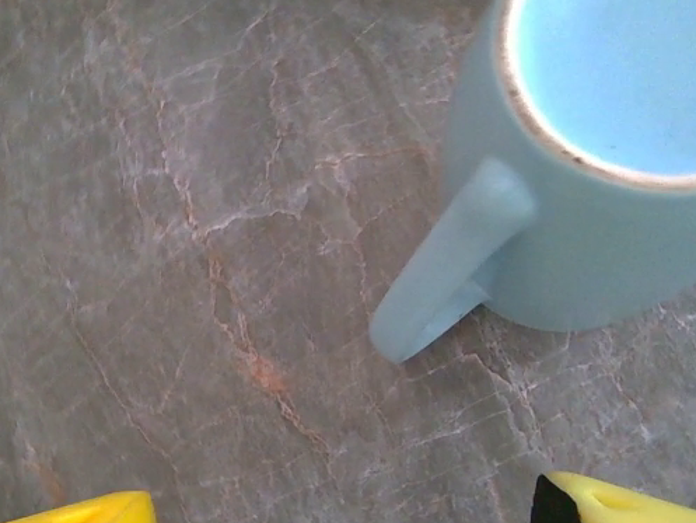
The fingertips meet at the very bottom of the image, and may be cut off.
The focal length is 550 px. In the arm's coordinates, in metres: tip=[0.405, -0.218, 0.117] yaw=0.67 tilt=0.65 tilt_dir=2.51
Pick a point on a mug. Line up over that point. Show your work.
Mug: pixel (616, 143)
Spot straight below the gripper: (403, 447)
Error right in the picture ≈ 0.048 m
Error up in the picture ≈ 0.059 m
Picture right, in the arm's axes = (cos(yaw), sin(yaw)) = (cos(0.67), sin(0.67)) = (0.784, 0.621)
Picture up, in the arm's axes = (-sin(yaw), cos(yaw)) = (-0.621, 0.784)
Move = error right × picture right + error up × picture up = 0.048 × (0.784, 0.621) + 0.059 × (-0.621, 0.784) = (0.001, 0.076) m
Goal = tip + move = (0.405, -0.218) + (0.001, 0.076) = (0.406, -0.142) m
Length of the move = √(0.001² + 0.076²) = 0.076 m
Lined up to begin with (within 0.02 m)? 0.076 ≥ 0.02, so no
